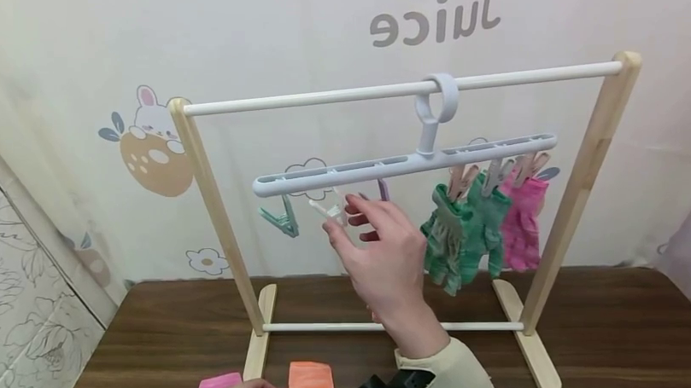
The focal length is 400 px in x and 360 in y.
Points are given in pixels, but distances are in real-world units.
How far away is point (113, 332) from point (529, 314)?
70.4 cm

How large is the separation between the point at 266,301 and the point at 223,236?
263 millimetres

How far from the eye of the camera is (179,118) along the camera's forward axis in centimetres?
40.3

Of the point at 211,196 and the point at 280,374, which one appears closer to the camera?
the point at 211,196

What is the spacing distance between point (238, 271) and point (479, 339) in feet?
1.328

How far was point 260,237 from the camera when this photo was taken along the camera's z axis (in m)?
0.715

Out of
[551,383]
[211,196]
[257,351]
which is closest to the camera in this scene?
[211,196]

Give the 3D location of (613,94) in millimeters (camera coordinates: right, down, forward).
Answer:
(244, -101, 405)

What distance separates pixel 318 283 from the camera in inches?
30.67

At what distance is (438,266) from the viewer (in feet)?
1.932

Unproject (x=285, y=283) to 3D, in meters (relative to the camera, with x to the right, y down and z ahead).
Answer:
(-0.117, 0.195, 0.759)

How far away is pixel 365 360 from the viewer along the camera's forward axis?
61.2 centimetres

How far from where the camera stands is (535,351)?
61.1 centimetres

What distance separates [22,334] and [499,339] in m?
0.703

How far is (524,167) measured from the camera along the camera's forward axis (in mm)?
537

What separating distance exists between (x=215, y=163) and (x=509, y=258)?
0.483m

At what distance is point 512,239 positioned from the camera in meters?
0.606

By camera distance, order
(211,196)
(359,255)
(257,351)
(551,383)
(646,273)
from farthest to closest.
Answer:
(646,273) → (257,351) → (551,383) → (211,196) → (359,255)

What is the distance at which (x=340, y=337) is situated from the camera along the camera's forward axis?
667 millimetres

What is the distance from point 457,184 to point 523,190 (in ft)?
0.385

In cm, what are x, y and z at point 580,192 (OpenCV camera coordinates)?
(25.4, -0.1, 46.8)

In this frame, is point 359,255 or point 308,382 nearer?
point 359,255
